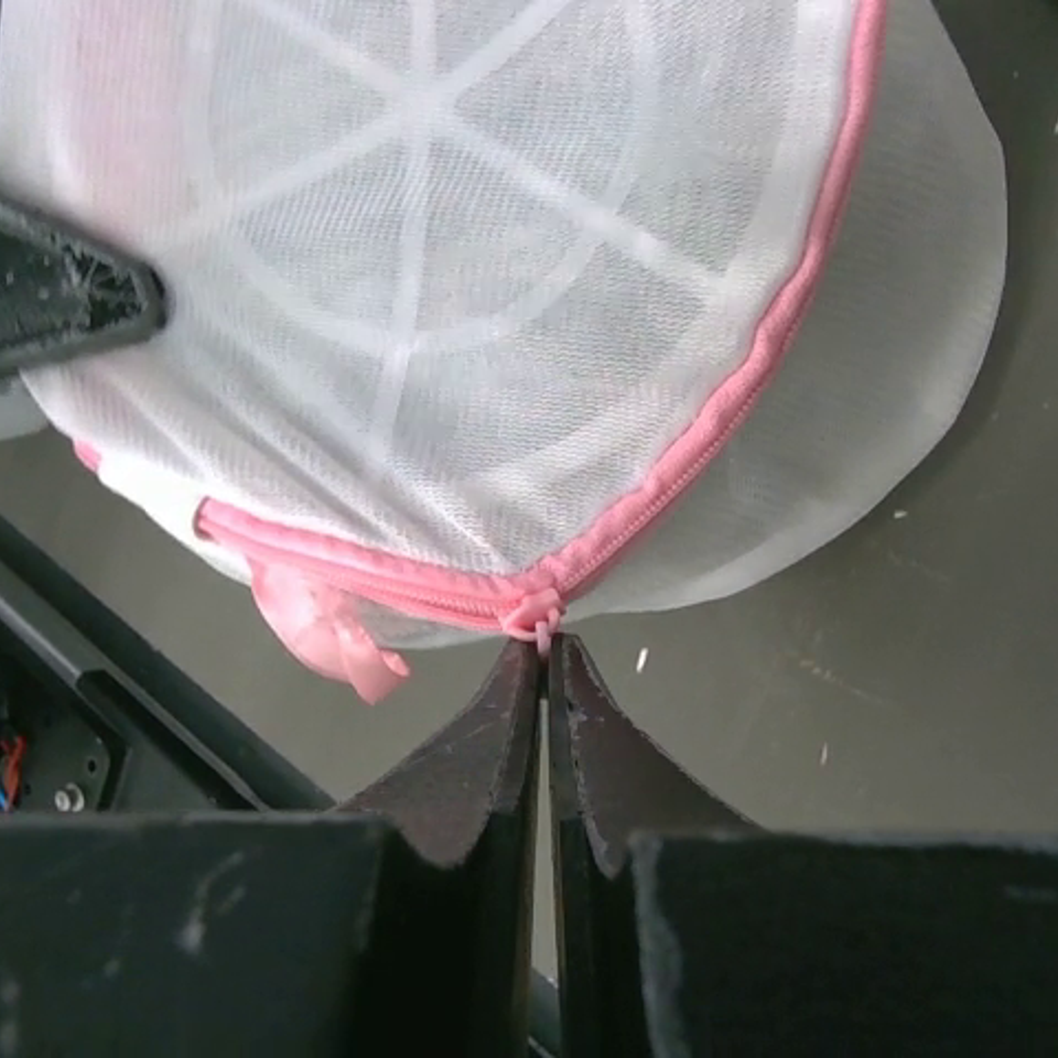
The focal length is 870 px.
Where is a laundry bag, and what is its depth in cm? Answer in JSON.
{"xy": [580, 303], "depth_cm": 15.1}
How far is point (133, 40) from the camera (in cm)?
15.9
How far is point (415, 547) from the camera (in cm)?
14.5
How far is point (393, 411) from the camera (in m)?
0.155
